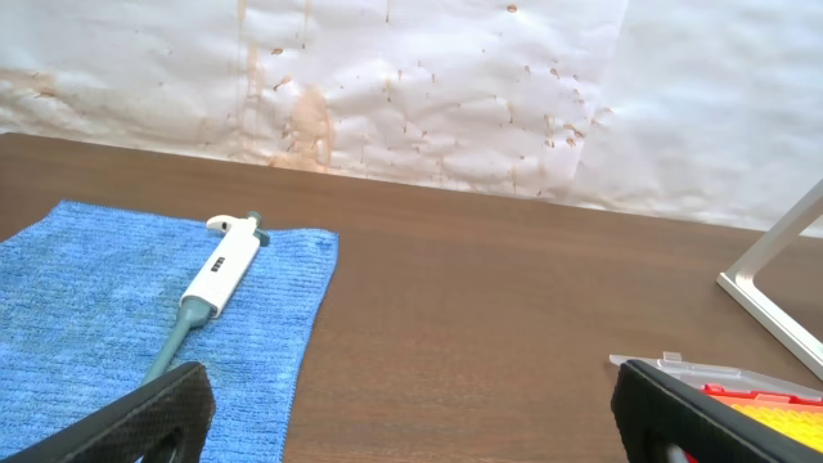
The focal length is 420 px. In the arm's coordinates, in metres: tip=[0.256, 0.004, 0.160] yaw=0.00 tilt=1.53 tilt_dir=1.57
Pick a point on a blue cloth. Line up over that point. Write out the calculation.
Blue cloth: at (100, 264)
Going straight down, the gripper lands: below the picture
Error right in the picture: about -0.260 m
Error up in the picture: about 0.219 m
Picture right, in the arm's axes = (cos(yaw), sin(yaw)) = (cos(0.00), sin(0.00)) = (1.000, 0.000)
Picture up, in the arm's axes = (-sin(yaw), cos(yaw)) = (0.000, 1.000)
Move = error right * picture right + error up * picture up = -0.260 * (1.000, 0.000) + 0.219 * (0.000, 1.000) = (-0.260, 0.219) m
Target = tip + move = (0.256, 0.004) + (-0.260, 0.219) = (-0.004, 0.223) m
Distance to move = sqrt((-0.260)^2 + 0.219^2) = 0.340 m
Lined up already (within 0.02 m)? 0.340 >= 0.02, so no
